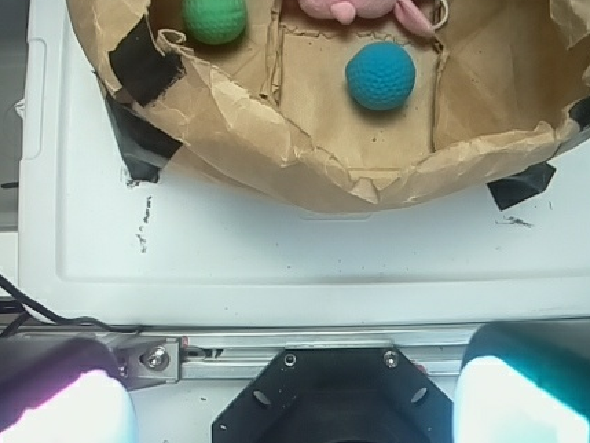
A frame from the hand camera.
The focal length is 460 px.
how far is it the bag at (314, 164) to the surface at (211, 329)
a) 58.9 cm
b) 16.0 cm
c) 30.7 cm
b)
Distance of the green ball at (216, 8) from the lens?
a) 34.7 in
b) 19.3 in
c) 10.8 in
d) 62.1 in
c)
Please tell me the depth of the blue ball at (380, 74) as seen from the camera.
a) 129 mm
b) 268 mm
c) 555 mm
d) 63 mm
b)
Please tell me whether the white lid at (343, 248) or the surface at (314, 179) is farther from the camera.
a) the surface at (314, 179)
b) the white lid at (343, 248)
b)
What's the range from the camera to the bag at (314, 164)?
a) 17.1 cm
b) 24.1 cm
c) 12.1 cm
a)
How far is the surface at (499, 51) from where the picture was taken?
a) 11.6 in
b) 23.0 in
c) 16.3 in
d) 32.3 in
a)
